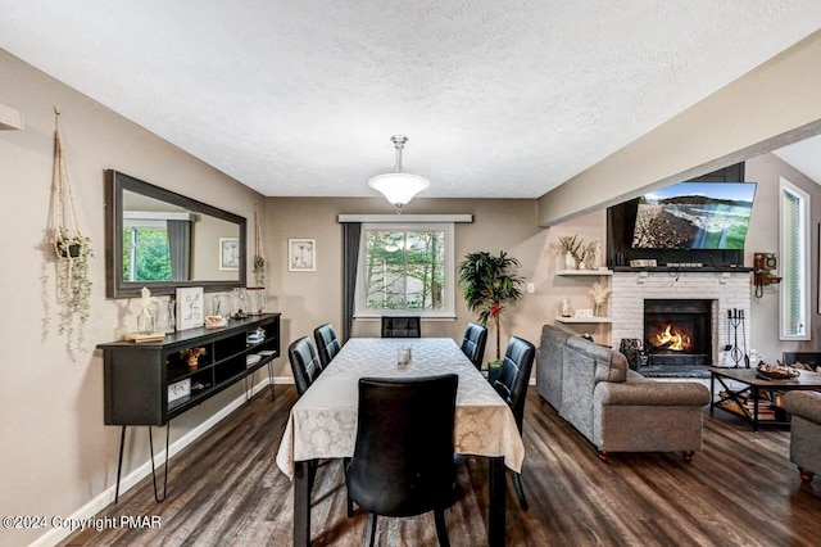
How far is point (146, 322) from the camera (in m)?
2.585
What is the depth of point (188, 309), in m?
3.098
